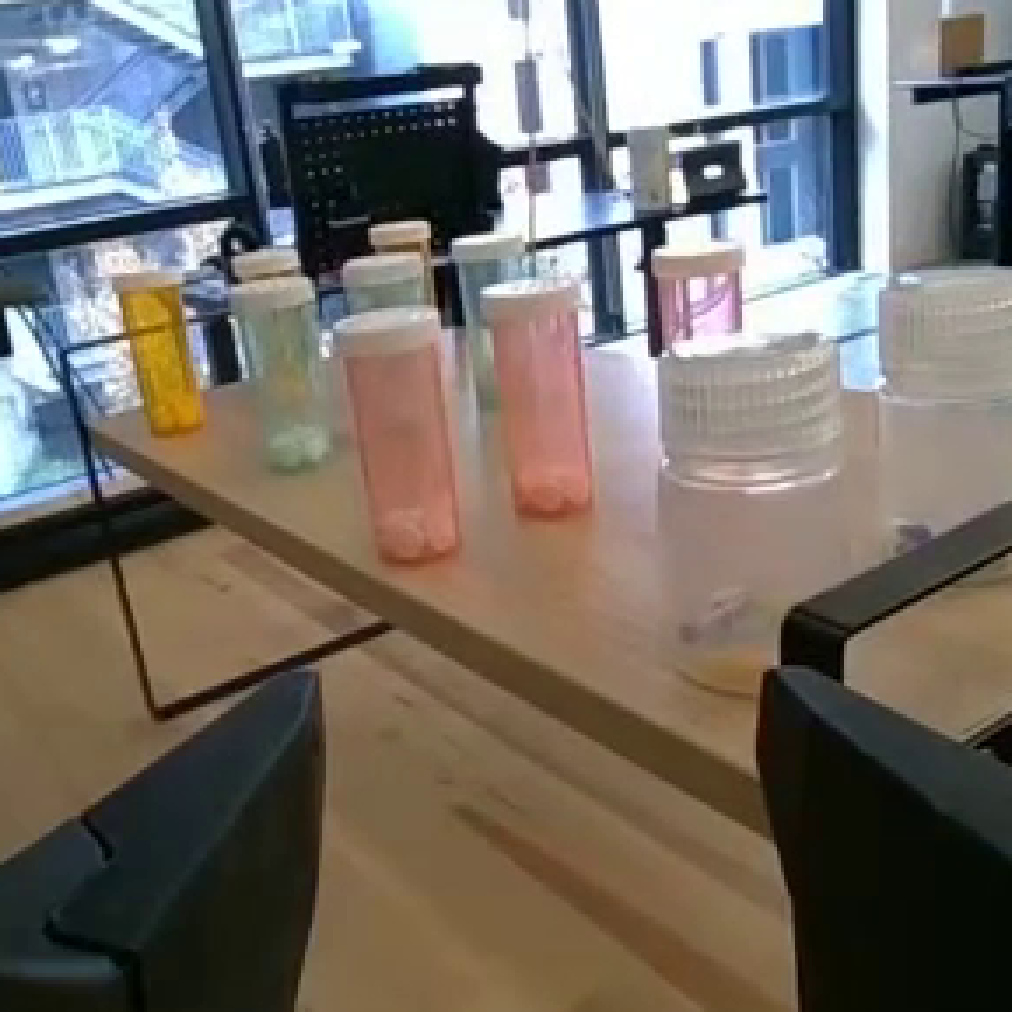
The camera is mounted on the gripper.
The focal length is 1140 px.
In a swap of the bottle at (x=537, y=309) and the white cap at (x=691, y=257), is the white cap at (x=691, y=257)'s trip across the image toward the left or right?
left
To pan the camera from the bottle at (x=537, y=309) toward the white cap at (x=691, y=257), which way should it turn, left or right?
right
